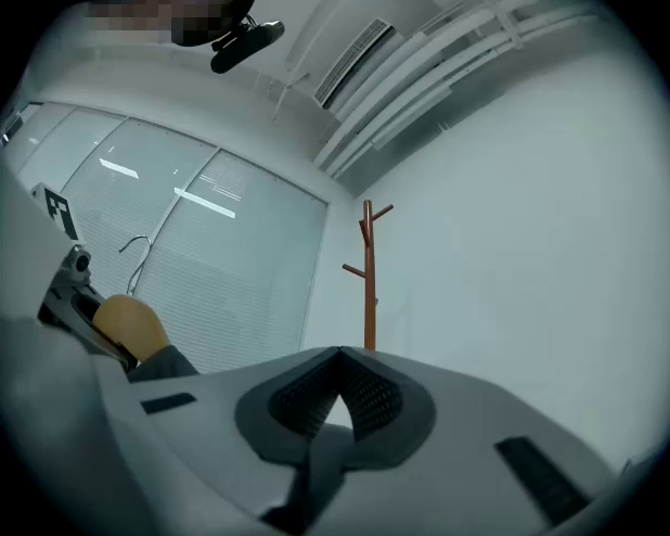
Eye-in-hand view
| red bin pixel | not visible |
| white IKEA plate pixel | white IKEA plate not visible |
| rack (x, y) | [368, 279] |
